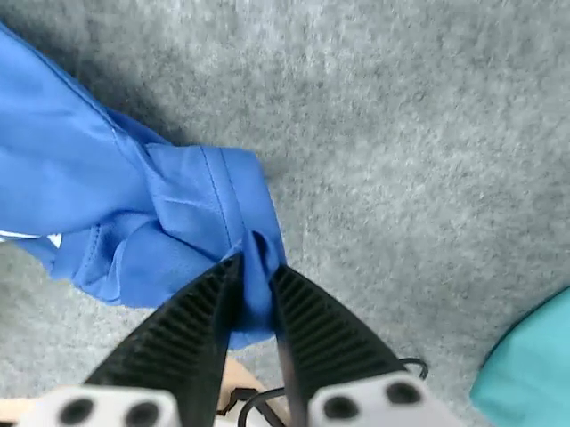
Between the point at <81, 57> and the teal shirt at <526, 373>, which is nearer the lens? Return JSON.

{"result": "point at <81, 57>"}

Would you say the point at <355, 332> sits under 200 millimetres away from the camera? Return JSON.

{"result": true}

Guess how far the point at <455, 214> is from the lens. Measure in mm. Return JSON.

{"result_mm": 201}

